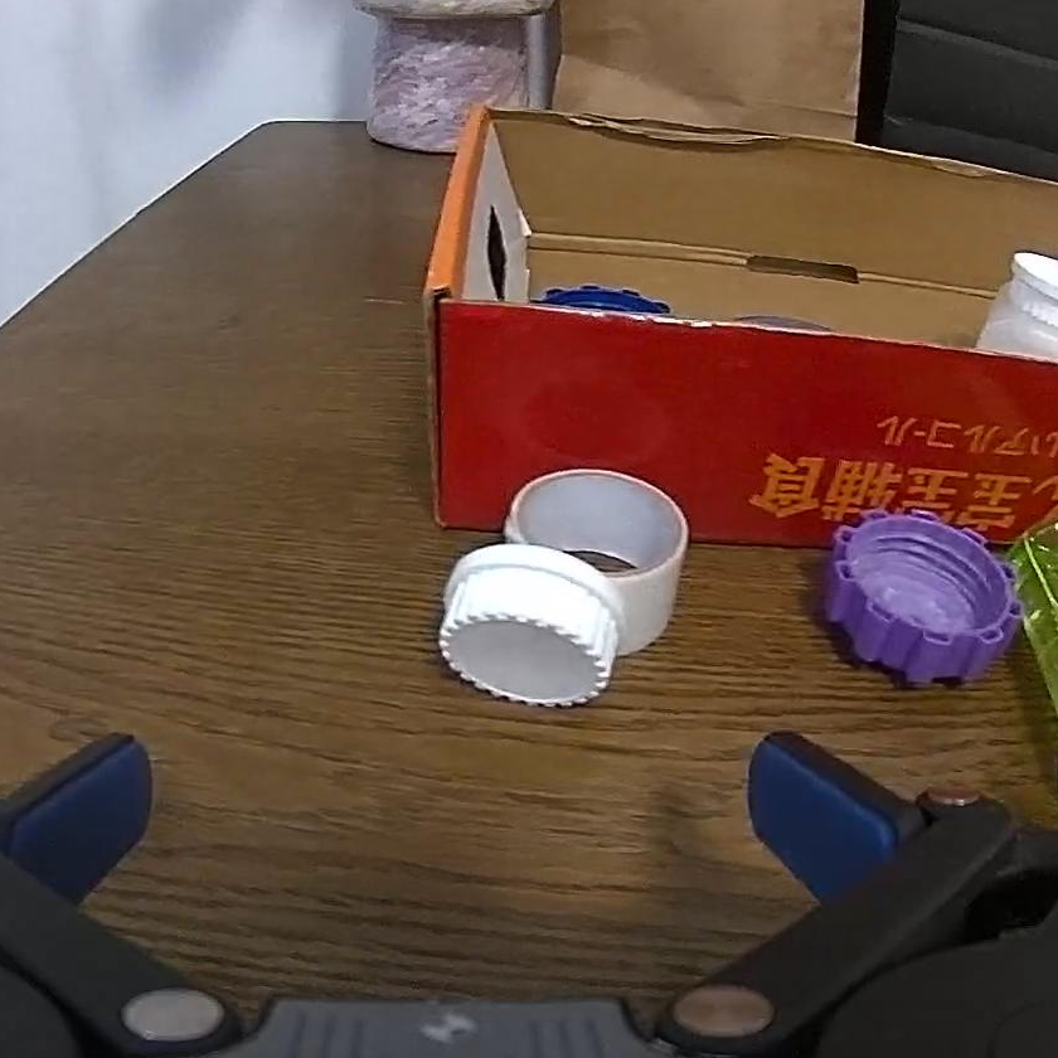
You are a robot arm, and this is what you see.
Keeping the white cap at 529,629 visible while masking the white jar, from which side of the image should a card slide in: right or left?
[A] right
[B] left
A

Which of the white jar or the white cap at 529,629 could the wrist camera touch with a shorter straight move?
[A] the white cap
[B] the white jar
A

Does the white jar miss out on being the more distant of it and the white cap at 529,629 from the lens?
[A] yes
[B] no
B

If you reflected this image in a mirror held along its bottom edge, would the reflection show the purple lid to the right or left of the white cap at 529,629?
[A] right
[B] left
A

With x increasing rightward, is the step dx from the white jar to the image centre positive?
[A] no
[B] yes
A

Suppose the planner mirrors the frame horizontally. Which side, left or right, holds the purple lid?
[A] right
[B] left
B

